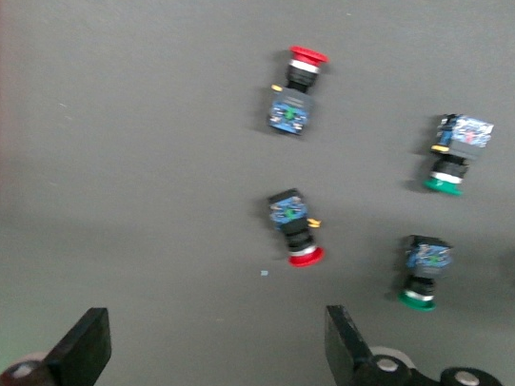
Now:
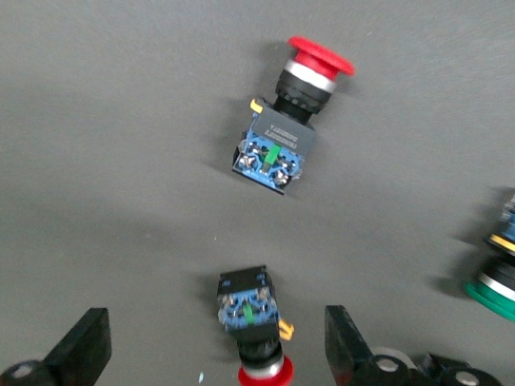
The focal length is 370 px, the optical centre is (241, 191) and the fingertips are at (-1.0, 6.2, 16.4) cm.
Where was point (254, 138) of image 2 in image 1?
[278, 105]
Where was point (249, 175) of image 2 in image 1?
[278, 127]
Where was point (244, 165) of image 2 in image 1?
[274, 122]
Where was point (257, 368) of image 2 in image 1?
[298, 250]
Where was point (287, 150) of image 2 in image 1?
[298, 109]
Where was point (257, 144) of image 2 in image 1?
[280, 108]
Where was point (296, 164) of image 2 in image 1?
[305, 116]
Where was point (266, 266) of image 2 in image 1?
[296, 188]
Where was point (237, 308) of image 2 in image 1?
[281, 211]
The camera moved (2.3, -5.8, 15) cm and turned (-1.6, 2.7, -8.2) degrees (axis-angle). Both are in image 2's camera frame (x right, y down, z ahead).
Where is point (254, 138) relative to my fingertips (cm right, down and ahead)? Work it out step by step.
In image 1: (278, 105)
Lens distortion: small
With the camera's turn undone = (278, 105) rotated by (1.6, -2.7, 8.2) degrees = (273, 99)
Shift in y = 99 − 138 = -39 px
Pixels from centre = 99 − 191 = -92 px
Depth = (focal length × move down − pixels from centre × move ahead) / shift = (370 × (-5.8) − (-92) × 15) / (-39) = (-2146 − (-1380)) / (-39) = -766 / (-39) = 19.6 cm
Right of the camera = (x − centre x) × depth / focal length = (254 − 241) × 19.6 / 370 = 0.7 cm
Down from the camera = (y − centre y) × depth / focal length = (138 − 191) × 19.6 / 370 = -2.8 cm
From the fingertips = (right, down, depth) − fingertips = (0.7, -2.8, 19.6) − (-1.0, 6.2, 16.4) = (1.7, -9.0, 3.2) cm
Between the fingers? no
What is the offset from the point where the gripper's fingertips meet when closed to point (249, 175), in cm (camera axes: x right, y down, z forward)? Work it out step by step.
In image 1: (278, 127)
Lens distortion: small
With the camera's turn undone = (278, 127) rotated by (1.6, -2.7, 8.2) degrees = (270, 121)
Shift in y = 121 − 175 = -54 px
Pixels from centre = 121 − 191 = -70 px
Depth = (focal length × move down − pixels from centre × move ahead) / shift = (370 × (-5.8) − (-70) × 15) / (-54) = (-2146 − (-1050)) / (-54) = -1096 / (-54) = 20.3 cm
Right of the camera = (x − centre x) × depth / focal length = (249 − 241) × 20.3 / 370 = 0.4 cm
Down from the camera = (y − centre y) × depth / focal length = (175 − 191) × 20.3 / 370 = -0.9 cm
From the fingertips = (right, down, depth) − fingertips = (0.4, -0.9, 20.3) − (-1.0, 6.2, 16.4) = (1.4, -7.1, 3.9) cm
Between the fingers? no
